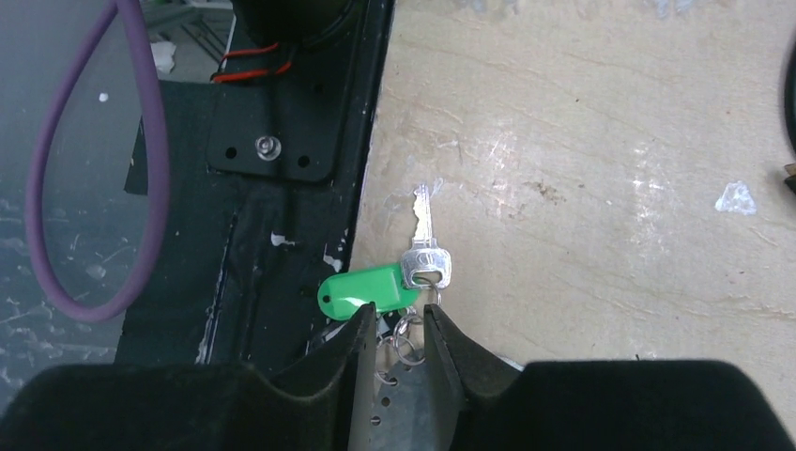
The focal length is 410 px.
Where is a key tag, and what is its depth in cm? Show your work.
Pixel: (355, 288)
Edges: (318, 301), (401, 285)
Size in pixels = sqrt((401 - 318)^2 + (301 - 285)^2) = 85 px
Real size: about 4.0 cm
Depth = focal length * real size / size in pixels = 410 * 4.0 / 85 = 19.3 cm
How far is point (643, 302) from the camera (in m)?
0.188
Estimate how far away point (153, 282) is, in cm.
21.1
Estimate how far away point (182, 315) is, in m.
0.207
